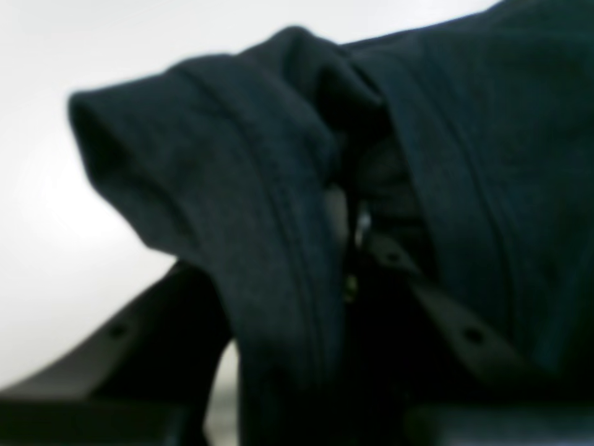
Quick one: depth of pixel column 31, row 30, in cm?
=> Roughly 10.6cm.
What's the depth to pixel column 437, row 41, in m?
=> It's roughly 0.122m from the lens.
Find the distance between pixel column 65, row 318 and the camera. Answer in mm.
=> Maybe 108mm.
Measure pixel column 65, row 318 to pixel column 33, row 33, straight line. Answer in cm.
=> Close to 9.2cm.
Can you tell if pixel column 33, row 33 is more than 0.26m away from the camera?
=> no
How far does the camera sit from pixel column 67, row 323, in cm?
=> 10.8cm or so.
